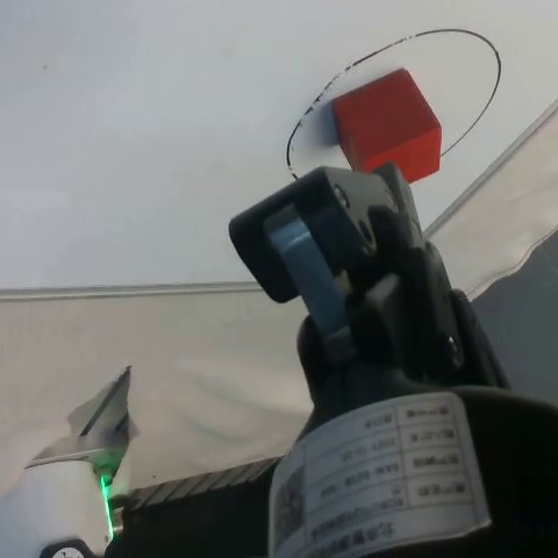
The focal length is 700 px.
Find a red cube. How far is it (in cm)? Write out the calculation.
Pixel: (387, 122)
Edge pixels: (367, 84), (411, 181)
Apparent span = sqrt((411 - 367)**2 + (181 - 84)**2) = 107 px
Real span ~ 6.5 cm
Distance from the camera = focal length * real span / apparent span = 700 * 6.5 / 107 = 42.5 cm
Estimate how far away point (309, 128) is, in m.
0.450
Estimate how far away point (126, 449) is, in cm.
82.6
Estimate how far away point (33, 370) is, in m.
0.622
